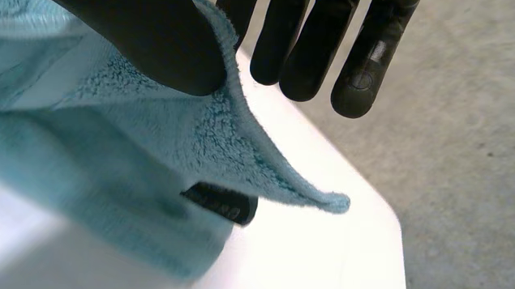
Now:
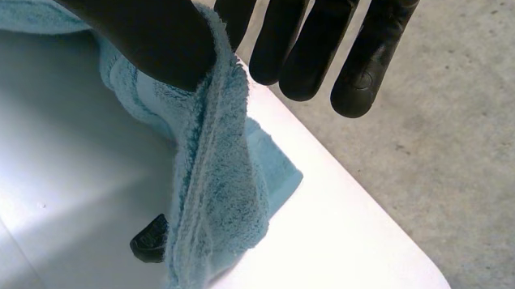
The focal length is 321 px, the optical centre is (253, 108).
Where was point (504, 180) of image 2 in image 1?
[449, 127]
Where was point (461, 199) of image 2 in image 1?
[412, 145]
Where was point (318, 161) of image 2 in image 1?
[281, 113]
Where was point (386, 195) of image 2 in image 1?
[346, 144]
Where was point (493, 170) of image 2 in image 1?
[440, 118]
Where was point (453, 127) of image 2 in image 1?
[407, 80]
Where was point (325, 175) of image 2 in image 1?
[287, 126]
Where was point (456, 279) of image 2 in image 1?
[405, 215]
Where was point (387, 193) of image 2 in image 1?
[347, 142]
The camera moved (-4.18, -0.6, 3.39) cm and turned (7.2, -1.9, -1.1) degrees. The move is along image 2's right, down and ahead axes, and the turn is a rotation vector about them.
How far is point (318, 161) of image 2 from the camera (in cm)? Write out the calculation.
Match in image 1: (281, 113)
Lens distortion: small
With the camera's turn undone = (281, 113) rotated by (-7.2, 1.9, 1.1) degrees = (292, 154)
Parallax in x = 292 - 318 = -26 px
Pixels from centre = 292 - 253 = 39 px
Depth = (focal length × move right - pixels from centre × move ahead) / parallax = (321 × (-4.18) - 39 × 3.39) / (-26) = (-1341.78 - 132.21) / (-26) = -1473.99 / (-26) = 56.7 cm
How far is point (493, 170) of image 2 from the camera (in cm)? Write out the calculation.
Match in image 1: (440, 118)
Lens distortion: small
With the camera's turn undone = (440, 118) rotated by (-7.2, 1.9, 1.1) degrees = (456, 163)
Parallax in x = 456 - 493 = -37 px
Pixels from centre = 456 - 253 = 203 px
Depth = (focal length × move right - pixels from centre × move ahead) / parallax = (321 × (-4.18) - 203 × 3.39) / (-37) = (-1341.78 - 688.17) / (-37) = -2029.95 / (-37) = 54.9 cm
